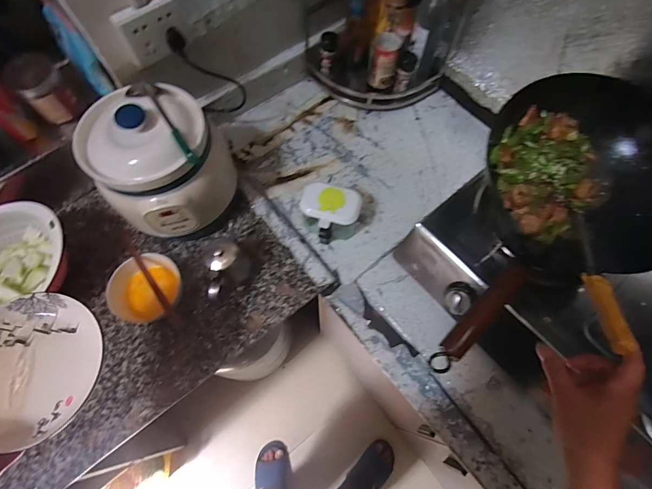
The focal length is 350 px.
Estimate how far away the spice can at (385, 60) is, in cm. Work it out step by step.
Opposite edges: (390, 30), (376, 89)
Actual size ≈ 13.8 cm
Size in the image = √((390 - 376)² + (89 - 30)²) = 61 px
Distance = focal length · actual size / size in the image = 350 · 13.8 / 61 = 79.2 cm
